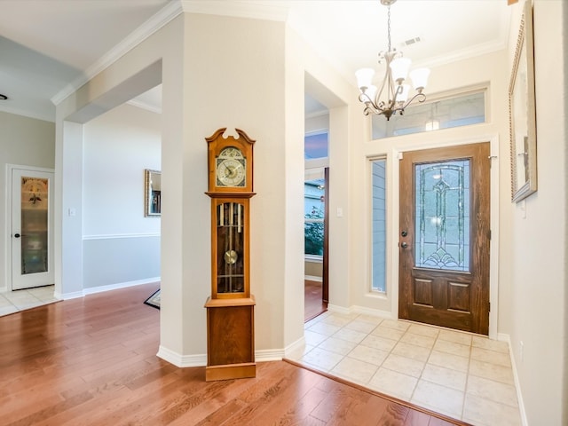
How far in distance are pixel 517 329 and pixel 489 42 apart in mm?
2723

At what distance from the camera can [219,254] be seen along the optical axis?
224 cm

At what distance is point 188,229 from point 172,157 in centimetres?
63

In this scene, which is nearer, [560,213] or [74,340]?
[560,213]

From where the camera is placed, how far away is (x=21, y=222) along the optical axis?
4.73m

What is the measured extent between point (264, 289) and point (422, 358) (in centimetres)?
150

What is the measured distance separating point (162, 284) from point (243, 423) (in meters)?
1.30

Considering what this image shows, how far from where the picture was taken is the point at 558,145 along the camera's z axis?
3.30ft

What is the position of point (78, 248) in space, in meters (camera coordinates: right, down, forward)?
(-3.10, 0.53, 4.27)

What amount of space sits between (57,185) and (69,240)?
83cm

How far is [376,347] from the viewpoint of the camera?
265 centimetres

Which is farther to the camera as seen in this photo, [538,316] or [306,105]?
[306,105]

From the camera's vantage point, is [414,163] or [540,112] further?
[414,163]

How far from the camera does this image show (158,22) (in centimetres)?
254

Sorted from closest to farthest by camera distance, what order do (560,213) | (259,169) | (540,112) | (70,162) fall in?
(560,213) < (540,112) < (259,169) < (70,162)

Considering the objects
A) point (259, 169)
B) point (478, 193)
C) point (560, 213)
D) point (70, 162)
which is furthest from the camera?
point (70, 162)

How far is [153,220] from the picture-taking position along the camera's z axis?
206 inches

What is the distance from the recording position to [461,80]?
3057 millimetres

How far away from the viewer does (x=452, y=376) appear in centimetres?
217

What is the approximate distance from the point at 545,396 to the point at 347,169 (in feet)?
9.07

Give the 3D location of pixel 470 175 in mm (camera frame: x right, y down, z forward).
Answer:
(1966, -397, 2973)

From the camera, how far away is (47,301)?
13.2 feet

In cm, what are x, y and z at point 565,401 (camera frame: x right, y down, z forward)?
(96, 64, 96)
